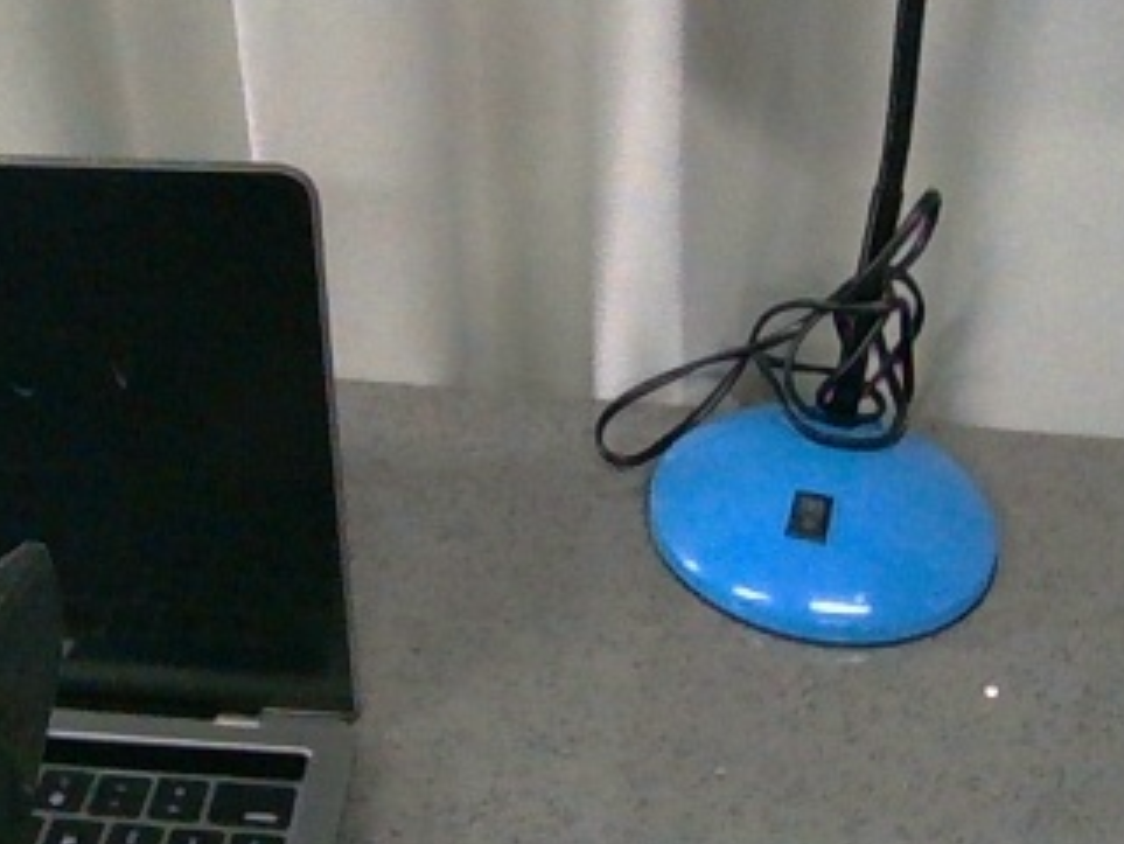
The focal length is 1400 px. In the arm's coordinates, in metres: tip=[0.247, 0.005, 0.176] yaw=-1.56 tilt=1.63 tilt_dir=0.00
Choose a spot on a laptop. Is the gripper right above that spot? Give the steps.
Laptop: at (89, 404)
Spot straight below the gripper: below the picture
Offset right in the picture ≈ -0.129 m
Offset up in the picture ≈ 0.269 m
Picture right, in the arm's axes = (cos(yaw), sin(yaw)) = (cos(-1.56), sin(-1.56)) = (0.011, -1.000)
Picture up, in the arm's axes = (-sin(yaw), cos(yaw)) = (1.000, 0.011)
Move = offset right × picture right + offset up × picture up = -0.129 × (0.011, -1.000) + 0.269 × (1.000, 0.011) = (0.268, 0.132) m
Target = tip + move = (0.247, 0.005) + (0.268, 0.132) = (0.515, 0.137) m
Distance to move = √(0.268² + 0.132²) = 0.299 m
Lined up (within 0.02 m)? 0.299 ≥ 0.02, so no
